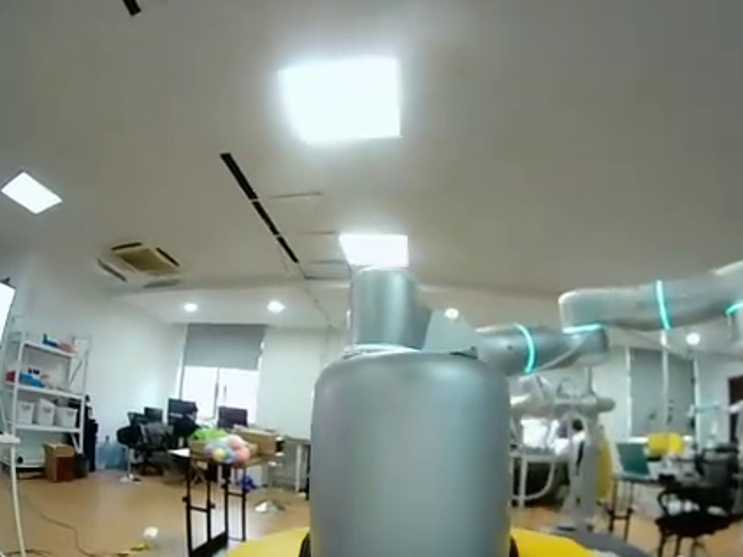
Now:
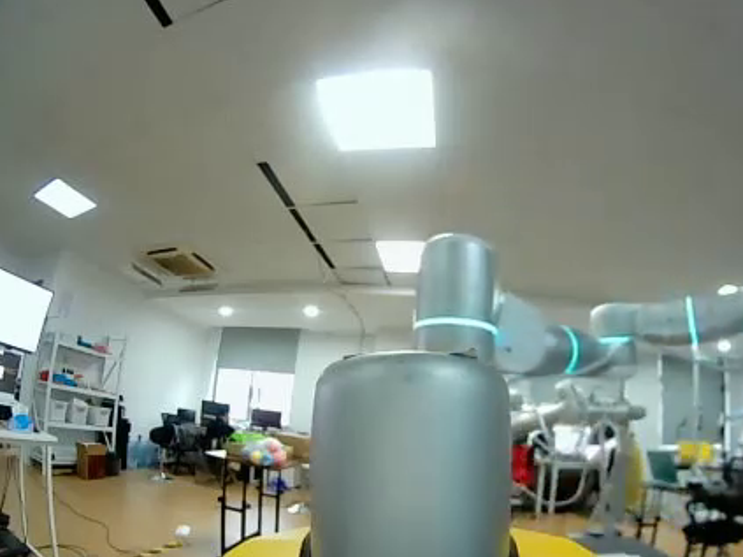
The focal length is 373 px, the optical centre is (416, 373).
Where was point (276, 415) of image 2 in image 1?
[242, 412]
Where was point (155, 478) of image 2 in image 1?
[123, 480]
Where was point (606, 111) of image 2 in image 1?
[576, 102]
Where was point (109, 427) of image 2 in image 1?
[76, 428]
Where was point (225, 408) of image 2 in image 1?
[192, 406]
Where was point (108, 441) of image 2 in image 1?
[75, 443]
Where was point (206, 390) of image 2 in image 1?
[172, 389]
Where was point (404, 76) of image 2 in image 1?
[371, 65]
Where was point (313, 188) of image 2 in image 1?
[277, 180]
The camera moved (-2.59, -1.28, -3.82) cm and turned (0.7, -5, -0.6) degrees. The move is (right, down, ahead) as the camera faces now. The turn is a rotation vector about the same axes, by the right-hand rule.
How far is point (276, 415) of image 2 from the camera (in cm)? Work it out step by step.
Same point in image 1: (242, 412)
Lens distortion: too large to triangulate
Estimated depth ≈ 500.7 cm
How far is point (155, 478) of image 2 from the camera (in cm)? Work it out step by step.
Same point in image 1: (123, 480)
Lens distortion: too large to triangulate
Estimated depth ≈ 373.1 cm
